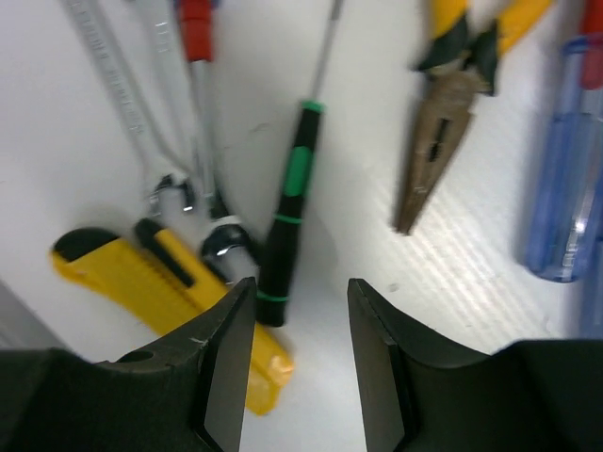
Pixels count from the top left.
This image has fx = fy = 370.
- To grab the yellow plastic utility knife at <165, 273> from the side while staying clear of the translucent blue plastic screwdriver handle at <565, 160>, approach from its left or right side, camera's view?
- Left.
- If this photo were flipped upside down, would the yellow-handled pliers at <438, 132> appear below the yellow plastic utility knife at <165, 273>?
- Yes.
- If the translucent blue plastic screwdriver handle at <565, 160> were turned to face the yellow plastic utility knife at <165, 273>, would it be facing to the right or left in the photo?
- Left.
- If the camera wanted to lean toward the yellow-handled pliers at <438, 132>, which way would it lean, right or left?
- Right.
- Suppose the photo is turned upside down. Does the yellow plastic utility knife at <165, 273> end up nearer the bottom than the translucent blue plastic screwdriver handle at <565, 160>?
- No.
